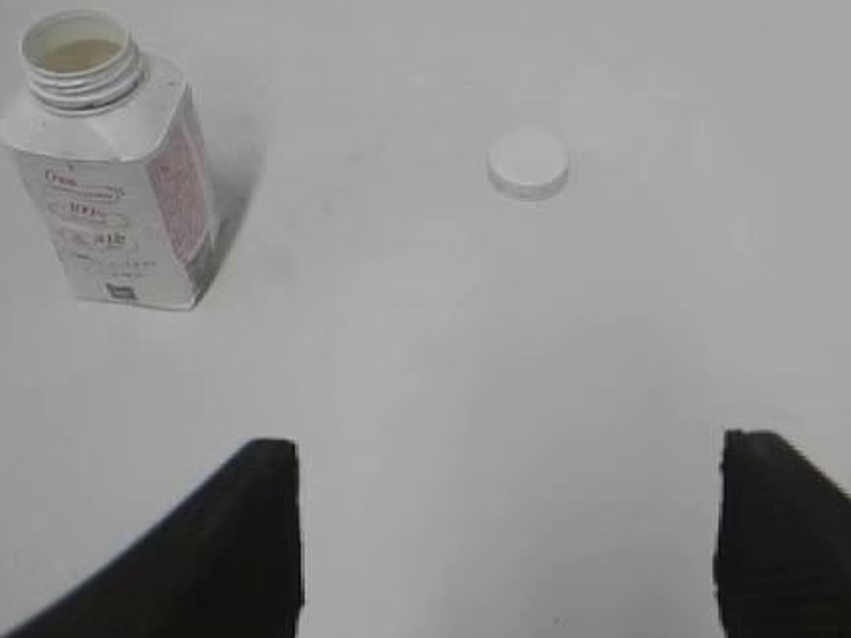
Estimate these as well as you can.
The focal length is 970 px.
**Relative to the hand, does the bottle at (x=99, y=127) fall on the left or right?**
I'd say left.

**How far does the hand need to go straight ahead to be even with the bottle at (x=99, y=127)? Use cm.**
Roughly 23.9 centimeters ahead of the tips.

